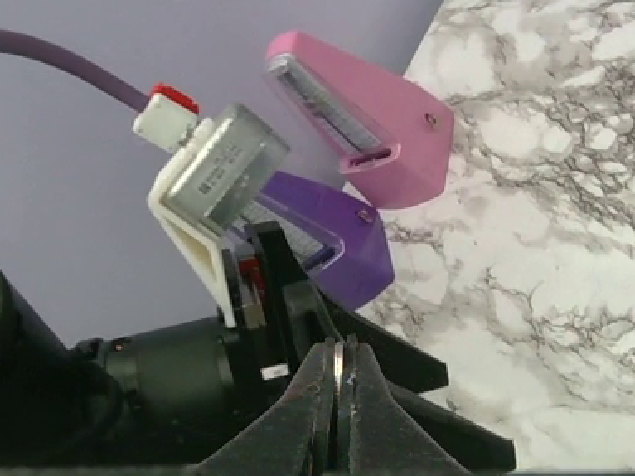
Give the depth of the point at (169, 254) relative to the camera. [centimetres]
72 cm
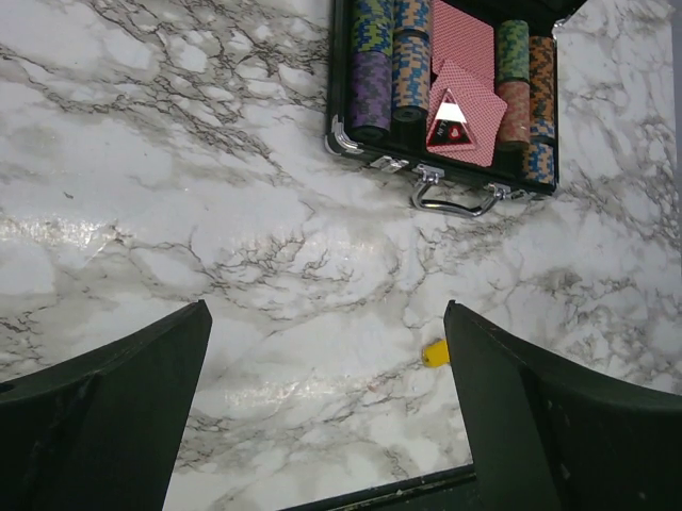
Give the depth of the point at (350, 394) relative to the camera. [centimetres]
38 cm
